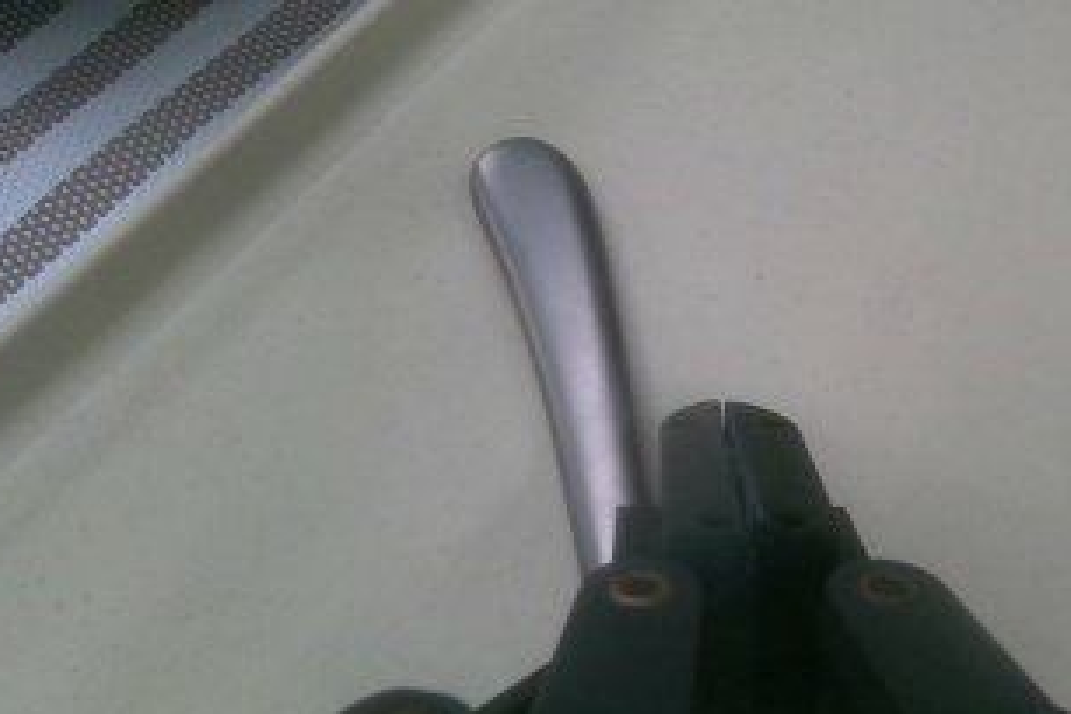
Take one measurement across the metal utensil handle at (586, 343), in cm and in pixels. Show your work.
Physical size ≈ 1.4 cm
Edge pixels: (534, 359), (621, 333)
Size in the image = sqrt((621 - 534)^2 + (359 - 333)^2) = 91 px
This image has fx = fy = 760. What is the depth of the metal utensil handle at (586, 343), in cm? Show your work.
Depth = focal length * physical size / size in the image = 760 * 1.4 / 91 = 11.7 cm
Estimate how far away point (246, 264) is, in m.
0.126
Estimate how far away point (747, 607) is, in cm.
7.6
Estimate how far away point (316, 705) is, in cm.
10.7
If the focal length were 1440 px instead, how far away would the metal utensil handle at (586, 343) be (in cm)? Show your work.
Depth = focal length * physical size / size in the image = 1440 * 1.4 / 91 = 22.2 cm
